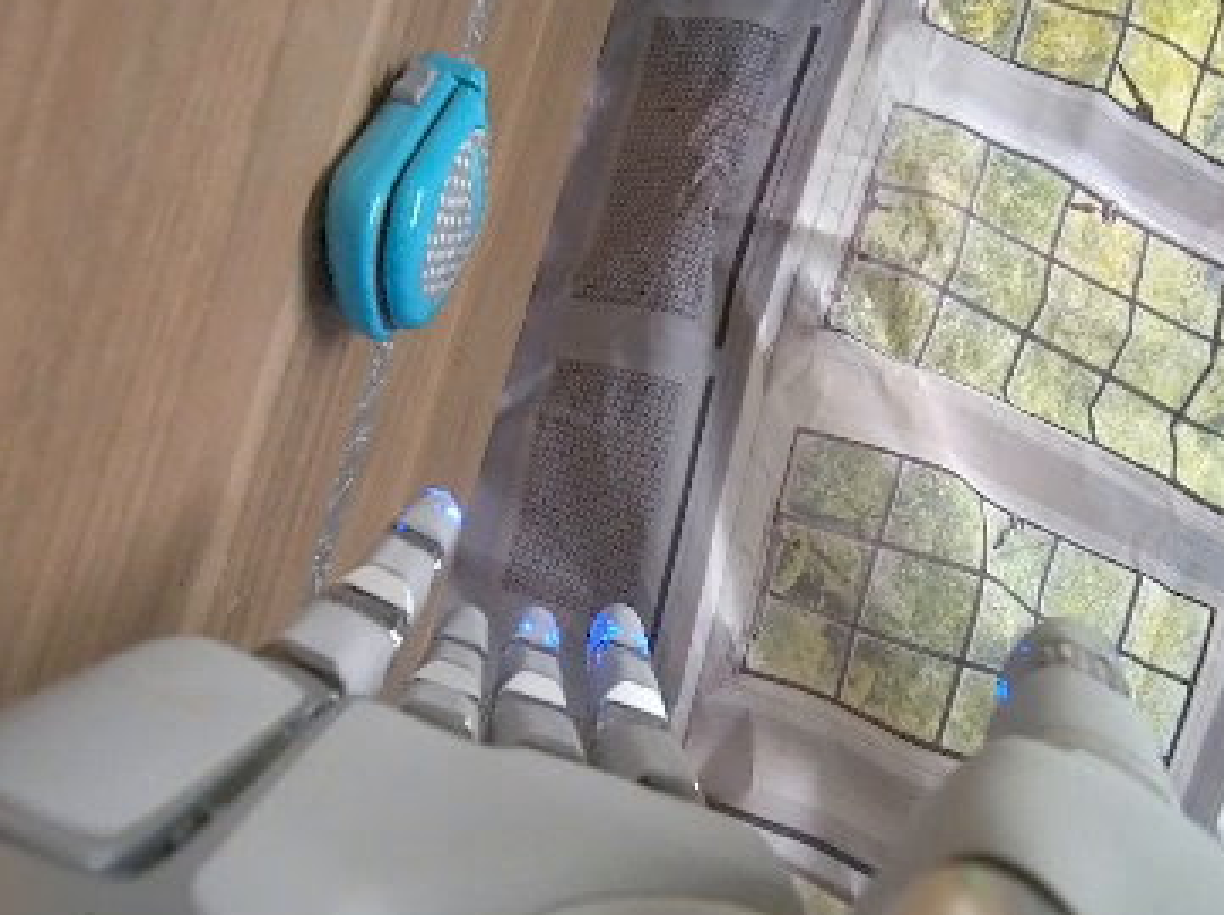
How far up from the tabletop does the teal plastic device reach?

~3.1 cm

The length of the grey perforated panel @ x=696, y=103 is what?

~20.7 cm

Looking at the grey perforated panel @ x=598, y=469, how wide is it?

~10.5 cm

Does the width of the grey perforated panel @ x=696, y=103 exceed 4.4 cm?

Yes

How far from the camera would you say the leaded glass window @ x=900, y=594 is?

~49.3 cm

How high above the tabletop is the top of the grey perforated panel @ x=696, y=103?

~10.8 cm

